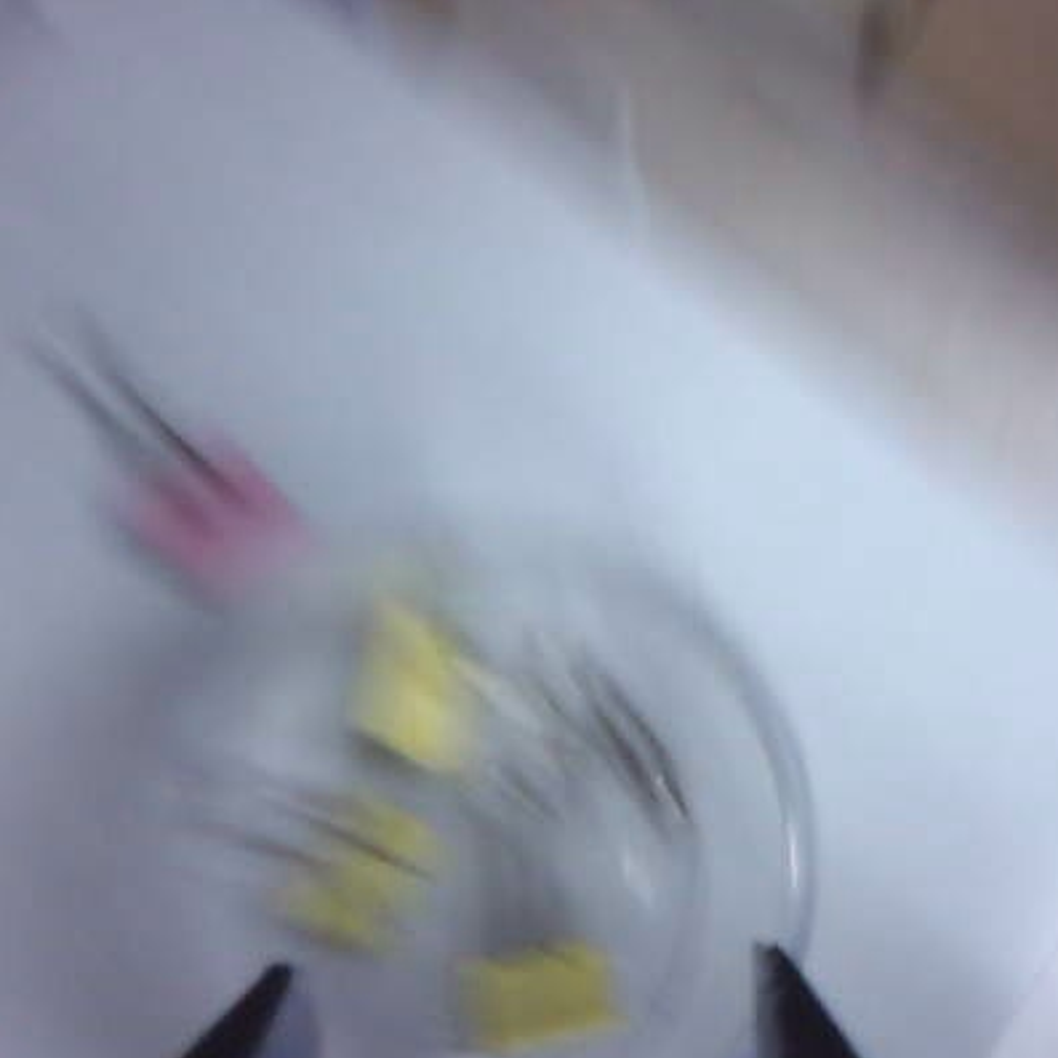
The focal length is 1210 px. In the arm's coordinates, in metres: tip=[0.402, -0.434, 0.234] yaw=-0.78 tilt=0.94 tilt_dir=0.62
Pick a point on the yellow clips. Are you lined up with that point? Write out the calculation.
Yellow clips: at (536, 998)
Where the gripper would land if it went straight down: (412, 1021)
Gap right in the picture: about 0.023 m
Gap up in the picture: about 0.005 m
Picture right, in the arm's axes = (cos(yaw), sin(yaw)) = (cos(-0.78), sin(-0.78)) = (0.711, -0.703)
Picture up, in the arm's axes = (-sin(yaw), cos(yaw)) = (0.703, 0.711)
Move = gap right * picture right + gap up * picture up = 0.023 * (0.711, -0.703) + 0.005 * (0.703, 0.711) = (0.020, -0.013) m
Target = tip + move = (0.402, -0.434) + (0.020, -0.013) = (0.422, -0.447) m
Length of the move = sqrt(0.020^2 + (-0.013)^2) = 0.024 m
Lined up (within 0.02 m)? 0.024 >= 0.02, so no
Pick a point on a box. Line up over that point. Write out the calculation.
Box: at (710, 747)
Where the gripper would land if it went straight down: (412, 1021)
Gap right in the picture: about 0.058 m
Gap up in the picture: about 0.056 m
Picture right, in the arm's axes = (cos(yaw), sin(yaw)) = (cos(-0.78), sin(-0.78)) = (0.711, -0.703)
Picture up, in the arm's axes = (-sin(yaw), cos(yaw)) = (0.703, 0.711)
Move = gap right * picture right + gap up * picture up = 0.058 * (0.711, -0.703) + 0.056 * (0.703, 0.711) = (0.081, -0.001) m
Target = tip + move = (0.402, -0.434) + (0.081, -0.001) = (0.483, -0.435) m
Length of the move = sqrt(0.081^2 + (-0.001)^2) = 0.081 m
Lined up before moving (within 0.02 m)? 0.081 >= 0.02, so no
